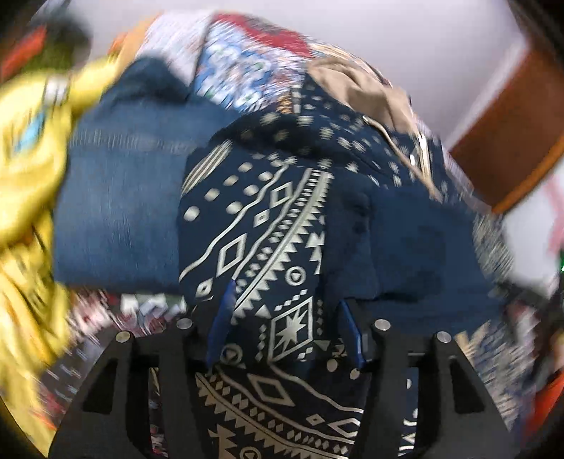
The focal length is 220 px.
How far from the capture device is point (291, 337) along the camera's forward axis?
106 millimetres

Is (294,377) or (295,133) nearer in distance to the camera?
(294,377)

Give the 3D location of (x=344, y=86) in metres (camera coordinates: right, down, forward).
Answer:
(0.094, -0.214, 0.267)

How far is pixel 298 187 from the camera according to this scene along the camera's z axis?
0.530 feet

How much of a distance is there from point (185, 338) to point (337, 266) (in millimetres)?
92

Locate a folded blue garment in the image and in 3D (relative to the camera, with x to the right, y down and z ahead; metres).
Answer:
(118, 211), at (-0.119, -0.013, 0.126)

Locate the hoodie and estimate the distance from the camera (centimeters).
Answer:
(274, 226), 14.0 centimeters

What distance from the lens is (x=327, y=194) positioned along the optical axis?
160 millimetres

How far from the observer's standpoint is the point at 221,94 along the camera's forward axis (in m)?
0.272

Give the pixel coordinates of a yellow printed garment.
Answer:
(29, 169)

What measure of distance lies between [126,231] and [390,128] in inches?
11.53

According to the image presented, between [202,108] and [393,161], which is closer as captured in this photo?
[393,161]

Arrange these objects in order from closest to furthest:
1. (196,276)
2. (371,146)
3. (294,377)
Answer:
(294,377) < (196,276) < (371,146)

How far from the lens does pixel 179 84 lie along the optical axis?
0.201 metres

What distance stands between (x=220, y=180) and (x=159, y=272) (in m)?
0.076

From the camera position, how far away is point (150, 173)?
156 mm

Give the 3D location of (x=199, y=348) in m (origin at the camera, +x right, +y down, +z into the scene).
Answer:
(-0.029, 0.042, 0.065)

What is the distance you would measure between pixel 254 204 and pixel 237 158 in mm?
46

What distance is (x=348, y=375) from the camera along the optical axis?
9.7 cm

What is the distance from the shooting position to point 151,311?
0.127 meters
